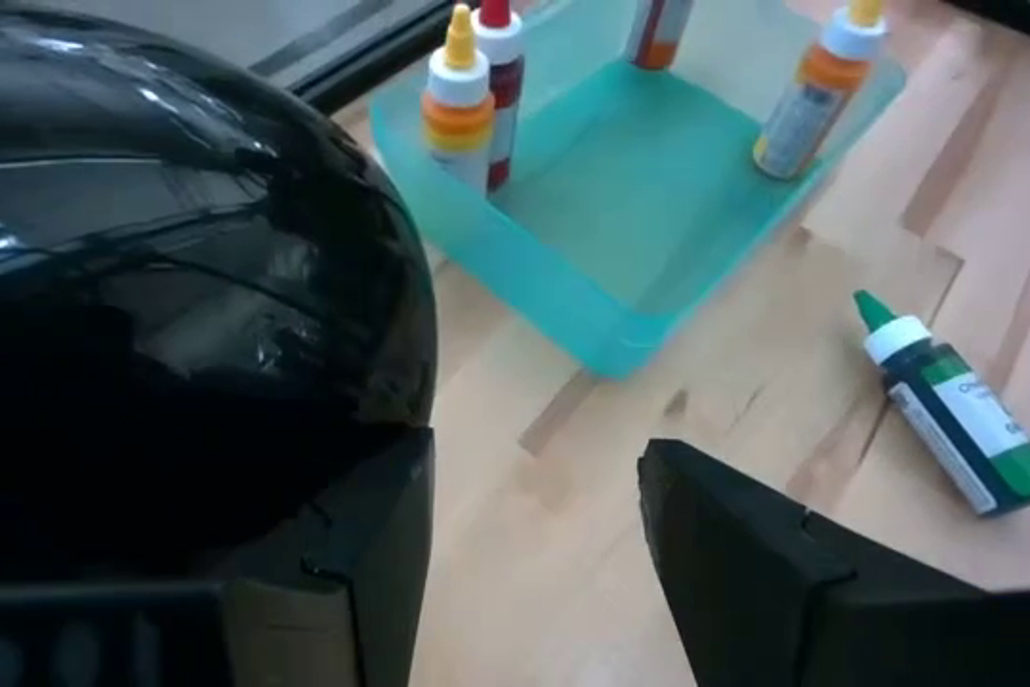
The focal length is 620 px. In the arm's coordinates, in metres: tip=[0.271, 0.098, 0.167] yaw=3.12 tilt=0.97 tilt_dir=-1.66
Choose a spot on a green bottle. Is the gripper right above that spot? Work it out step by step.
Green bottle: at (996, 464)
Where the gripper would land: (473, 637)
Error right in the picture ~ 0.221 m
Error up in the picture ~ 0.065 m
Picture right, in the arm's axes = (cos(yaw), sin(yaw)) = (cos(3.12), sin(3.12)) = (-1.000, 0.022)
Picture up, in the arm's axes = (-sin(yaw), cos(yaw)) = (-0.022, -1.000)
Move = error right * picture right + error up * picture up = 0.221 * (-1.000, 0.022) + 0.065 * (-0.022, -1.000) = (-0.222, -0.060) m
Target = tip + move = (0.271, 0.098) + (-0.222, -0.060) = (0.049, 0.038) m
Distance to move = sqrt((-0.222)**2 + (-0.060)**2) = 0.230 m
Lined up (within 0.02 m)? 0.230 >= 0.02, so no
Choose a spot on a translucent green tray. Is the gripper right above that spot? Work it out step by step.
Translucent green tray: at (636, 208)
Where the gripper would land: (473, 637)
Error right in the picture ~ 0.091 m
Error up in the picture ~ 0.233 m
Picture right, in the arm's axes = (cos(yaw), sin(yaw)) = (cos(3.12), sin(3.12)) = (-1.000, 0.022)
Picture up, in the arm's axes = (-sin(yaw), cos(yaw)) = (-0.022, -1.000)
Move = error right * picture right + error up * picture up = 0.091 * (-1.000, 0.022) + 0.233 * (-0.022, -1.000) = (-0.096, -0.231) m
Target = tip + move = (0.271, 0.098) + (-0.096, -0.231) = (0.175, -0.133) m
Distance to move = sqrt((-0.096)**2 + (-0.231)**2) = 0.250 m
Lined up (within 0.02 m)? 0.250 >= 0.02, so no
